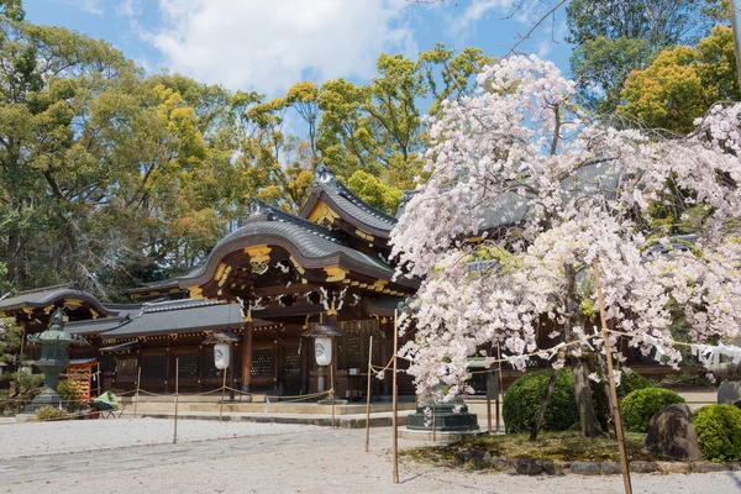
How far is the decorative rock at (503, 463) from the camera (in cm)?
714.5
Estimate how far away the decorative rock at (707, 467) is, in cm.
646.1
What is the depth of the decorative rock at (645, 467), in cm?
649.6
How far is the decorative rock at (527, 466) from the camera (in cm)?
679.7
